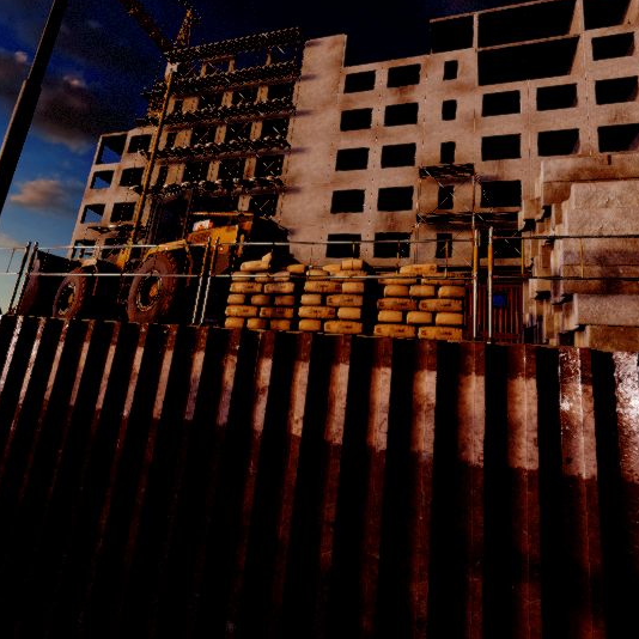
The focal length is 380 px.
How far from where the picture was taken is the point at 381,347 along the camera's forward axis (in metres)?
4.50

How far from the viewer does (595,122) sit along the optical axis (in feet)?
86.4

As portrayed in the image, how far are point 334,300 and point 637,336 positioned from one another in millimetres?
3798

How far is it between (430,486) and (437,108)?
34.1 meters

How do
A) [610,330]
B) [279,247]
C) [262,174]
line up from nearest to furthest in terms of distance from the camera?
[610,330]
[279,247]
[262,174]

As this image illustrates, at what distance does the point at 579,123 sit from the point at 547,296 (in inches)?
1165

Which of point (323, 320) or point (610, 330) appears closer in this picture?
point (610, 330)

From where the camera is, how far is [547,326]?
18.5 feet

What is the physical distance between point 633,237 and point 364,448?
12.6 ft

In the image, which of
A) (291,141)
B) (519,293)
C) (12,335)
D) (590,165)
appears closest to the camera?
(590,165)

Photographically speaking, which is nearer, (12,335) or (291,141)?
(12,335)

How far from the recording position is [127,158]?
41.3 m

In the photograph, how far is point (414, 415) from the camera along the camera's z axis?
4.31m

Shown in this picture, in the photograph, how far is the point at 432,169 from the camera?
2848cm

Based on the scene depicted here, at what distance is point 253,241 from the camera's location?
8.68 m

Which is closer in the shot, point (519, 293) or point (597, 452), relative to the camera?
point (597, 452)

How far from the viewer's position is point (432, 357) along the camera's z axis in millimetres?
4254

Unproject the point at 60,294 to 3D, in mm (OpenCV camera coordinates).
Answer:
(-7375, -730, 11331)

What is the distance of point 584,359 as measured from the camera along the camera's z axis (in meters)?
3.76

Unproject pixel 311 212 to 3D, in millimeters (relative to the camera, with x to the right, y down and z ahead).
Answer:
(-642, -9292, 32650)

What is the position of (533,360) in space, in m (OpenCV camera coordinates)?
(2.23, 0.43, 3.91)

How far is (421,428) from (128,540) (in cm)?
392

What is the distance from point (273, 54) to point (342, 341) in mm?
44085
